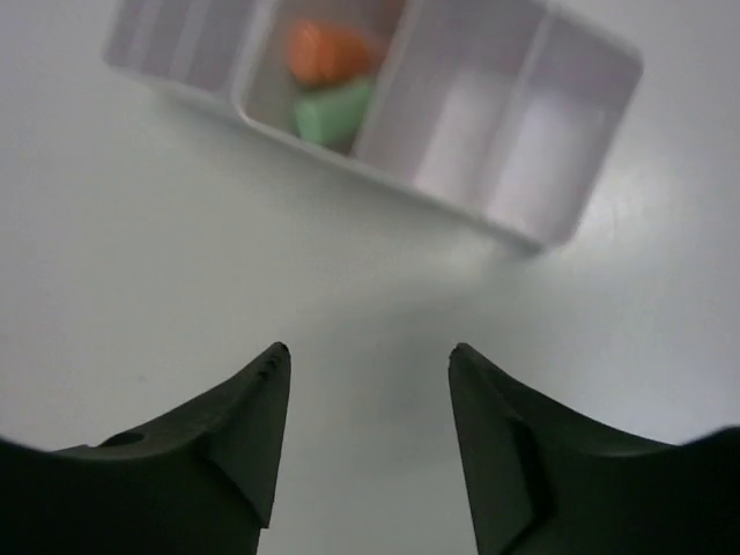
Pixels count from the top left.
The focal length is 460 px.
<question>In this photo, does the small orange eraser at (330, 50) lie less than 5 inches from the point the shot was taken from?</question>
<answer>No</answer>
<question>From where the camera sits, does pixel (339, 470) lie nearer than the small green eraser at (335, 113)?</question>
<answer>No</answer>
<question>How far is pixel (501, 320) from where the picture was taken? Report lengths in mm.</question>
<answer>285 millimeters</answer>
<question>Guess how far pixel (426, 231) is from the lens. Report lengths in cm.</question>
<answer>29.6 centimeters</answer>
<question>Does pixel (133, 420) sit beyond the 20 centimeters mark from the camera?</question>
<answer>Yes</answer>
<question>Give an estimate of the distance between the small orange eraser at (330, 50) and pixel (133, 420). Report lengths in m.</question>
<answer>0.325 meters</answer>
